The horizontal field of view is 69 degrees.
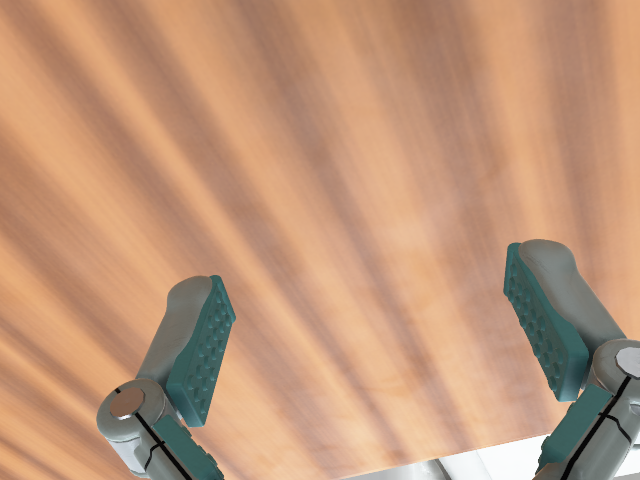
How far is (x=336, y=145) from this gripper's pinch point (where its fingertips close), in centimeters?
9.0

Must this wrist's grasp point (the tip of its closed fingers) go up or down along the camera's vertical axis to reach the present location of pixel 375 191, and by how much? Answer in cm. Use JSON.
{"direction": "up", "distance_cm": 3.2}

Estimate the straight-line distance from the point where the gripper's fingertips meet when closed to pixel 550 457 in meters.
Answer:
0.06

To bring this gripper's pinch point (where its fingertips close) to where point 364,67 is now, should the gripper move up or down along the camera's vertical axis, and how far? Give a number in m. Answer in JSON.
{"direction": "up", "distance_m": 0.075}

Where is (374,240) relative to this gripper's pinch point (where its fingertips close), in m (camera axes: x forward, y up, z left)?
(0.104, 0.010, -0.015)

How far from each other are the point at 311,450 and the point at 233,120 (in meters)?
0.25

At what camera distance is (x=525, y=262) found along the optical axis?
4.08 inches

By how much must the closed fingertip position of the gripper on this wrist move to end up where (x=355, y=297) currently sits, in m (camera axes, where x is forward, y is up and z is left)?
(0.127, -0.020, -0.008)

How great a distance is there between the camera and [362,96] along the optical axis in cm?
18.2

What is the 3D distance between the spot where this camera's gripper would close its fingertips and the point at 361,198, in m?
0.10

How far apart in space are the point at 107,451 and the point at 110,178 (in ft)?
0.78

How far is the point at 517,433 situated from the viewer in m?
0.32

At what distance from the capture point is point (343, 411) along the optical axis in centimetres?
30.7

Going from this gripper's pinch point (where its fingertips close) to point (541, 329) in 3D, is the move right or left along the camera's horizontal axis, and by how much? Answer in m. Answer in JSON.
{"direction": "right", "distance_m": 0.034}

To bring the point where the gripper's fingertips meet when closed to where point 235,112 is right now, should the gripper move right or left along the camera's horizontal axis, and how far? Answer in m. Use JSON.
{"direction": "left", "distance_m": 0.045}

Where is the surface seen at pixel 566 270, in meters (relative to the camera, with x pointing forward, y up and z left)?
(0.099, -0.007, -0.053)

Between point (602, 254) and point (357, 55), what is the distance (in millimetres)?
153

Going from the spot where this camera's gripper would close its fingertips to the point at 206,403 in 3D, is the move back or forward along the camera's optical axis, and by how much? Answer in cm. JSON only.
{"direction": "back", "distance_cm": 1.9}

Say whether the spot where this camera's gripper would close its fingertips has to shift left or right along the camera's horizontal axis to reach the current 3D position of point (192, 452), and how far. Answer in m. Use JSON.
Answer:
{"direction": "left", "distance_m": 0.033}

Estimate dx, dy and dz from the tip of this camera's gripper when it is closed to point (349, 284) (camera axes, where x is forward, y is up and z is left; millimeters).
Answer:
(121, -13, -4)
